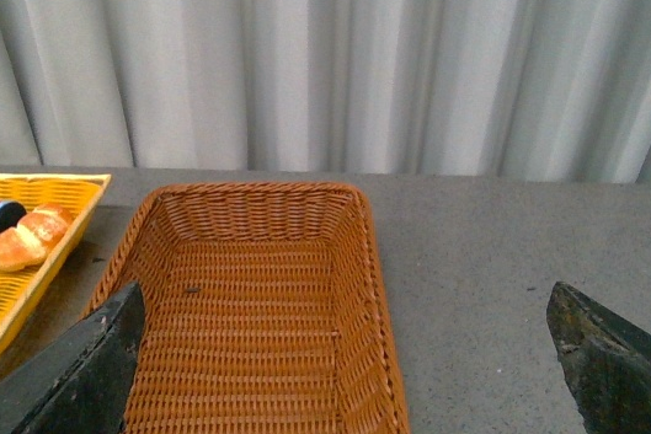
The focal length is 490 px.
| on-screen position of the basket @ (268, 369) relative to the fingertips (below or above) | Below |
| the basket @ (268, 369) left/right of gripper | Left |
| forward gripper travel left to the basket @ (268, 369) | 19.9 cm |
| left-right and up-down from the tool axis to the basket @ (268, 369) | 3.1 cm to the left, 26.7 cm down |
